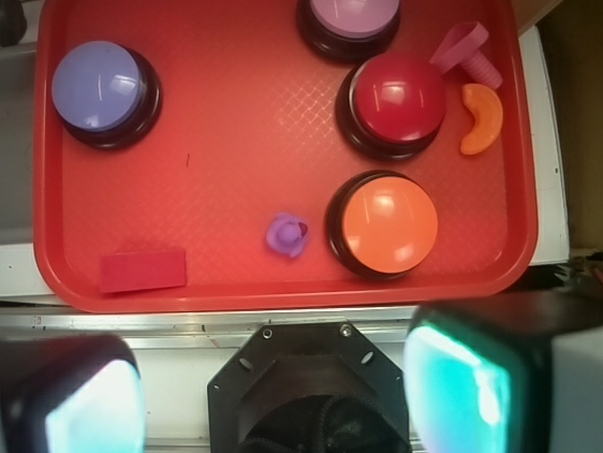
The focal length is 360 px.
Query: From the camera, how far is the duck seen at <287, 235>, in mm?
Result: Approximately 279 millimetres.
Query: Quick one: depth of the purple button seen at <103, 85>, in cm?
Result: Approximately 25 centimetres.
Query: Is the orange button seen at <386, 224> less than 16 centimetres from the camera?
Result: No.
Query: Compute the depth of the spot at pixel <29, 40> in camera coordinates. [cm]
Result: Approximately 28 centimetres.
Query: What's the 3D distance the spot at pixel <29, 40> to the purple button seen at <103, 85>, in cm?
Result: Approximately 11 centimetres.
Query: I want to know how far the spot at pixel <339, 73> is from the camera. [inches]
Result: Approximately 12 inches.
